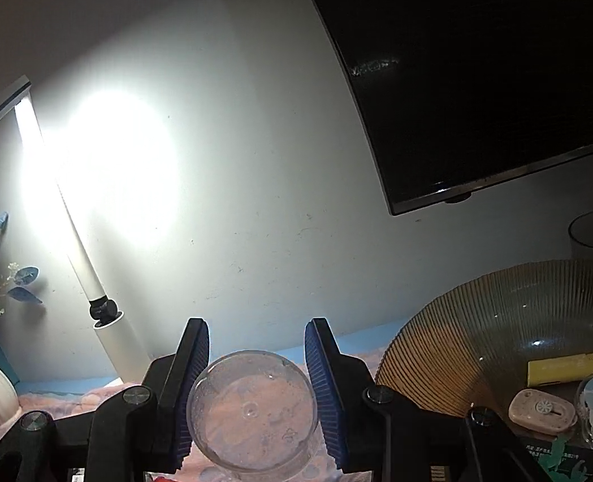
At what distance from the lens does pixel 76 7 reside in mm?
329

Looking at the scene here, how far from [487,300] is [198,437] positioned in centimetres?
27.7

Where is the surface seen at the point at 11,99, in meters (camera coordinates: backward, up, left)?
(-0.212, 0.128, 0.246)

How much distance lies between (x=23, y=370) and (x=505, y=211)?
2.859 feet

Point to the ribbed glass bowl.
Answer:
[436, 365]

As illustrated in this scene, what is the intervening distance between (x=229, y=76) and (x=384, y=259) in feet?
0.901

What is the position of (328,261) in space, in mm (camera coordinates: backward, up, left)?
(-408, -24, -37)

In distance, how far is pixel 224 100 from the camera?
365 mm

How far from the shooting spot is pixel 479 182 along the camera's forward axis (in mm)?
263

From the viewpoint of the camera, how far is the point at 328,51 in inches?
13.45

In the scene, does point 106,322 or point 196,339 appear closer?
point 196,339

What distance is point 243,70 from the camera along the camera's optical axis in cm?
35.4

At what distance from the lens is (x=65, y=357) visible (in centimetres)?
49.0

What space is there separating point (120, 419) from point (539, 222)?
0.469 m

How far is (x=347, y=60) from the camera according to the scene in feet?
0.817

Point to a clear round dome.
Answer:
(252, 410)

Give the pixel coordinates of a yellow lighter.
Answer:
(569, 368)

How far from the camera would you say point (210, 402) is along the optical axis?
99 millimetres

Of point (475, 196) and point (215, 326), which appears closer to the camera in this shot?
point (475, 196)

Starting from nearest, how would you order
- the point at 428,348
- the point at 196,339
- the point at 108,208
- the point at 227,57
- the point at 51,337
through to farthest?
the point at 196,339 → the point at 428,348 → the point at 227,57 → the point at 108,208 → the point at 51,337
